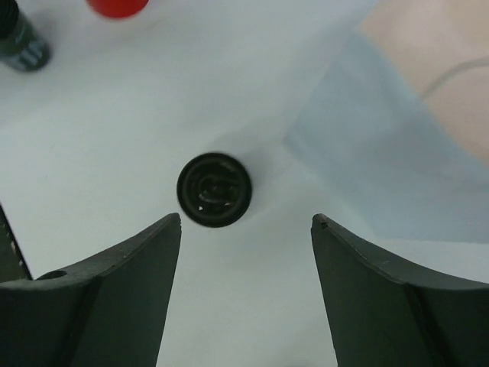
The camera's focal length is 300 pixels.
A gripper closing on the round black sip lid at column 215, row 189 needs an opening of about 8.9 cm.
